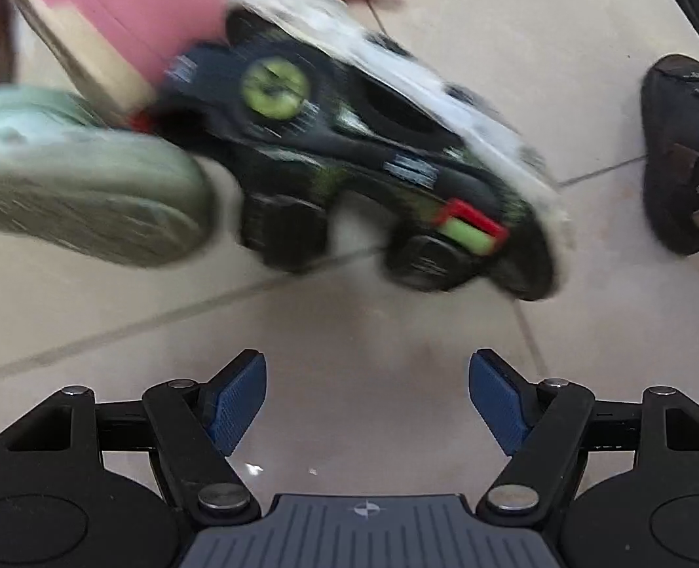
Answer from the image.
Prompt: What's the depth to the spot at x=581, y=505?
Response: I'd say 5.8 centimeters.

Prompt: Looking at this photo, is the spot at x=67, y=153 or the spot at x=674, y=209 farther from where the picture was taken?
Response: The spot at x=674, y=209, by depth.

Prompt: Which is farther away in this picture, the spot at x=325, y=158 or the spot at x=658, y=296?
Response: That would be the spot at x=658, y=296.

Prompt: Not the pixel distance, the real one: how far is the spot at x=67, y=153 from the spot at x=271, y=276?
Response: I'd say 11.2 centimeters.

Prompt: Tell me if the spot at x=518, y=333 is nearer to the camera than 10 centimeters. True or false?
Response: false

Prompt: How far does the spot at x=271, y=276 lie from the point of view of this shot?
Response: Roughly 23.4 centimeters from the viewpoint.

Prompt: Estimate the real-world distance between the spot at x=674, y=209 and the spot at x=581, y=505.
Response: About 25.6 centimeters apart.

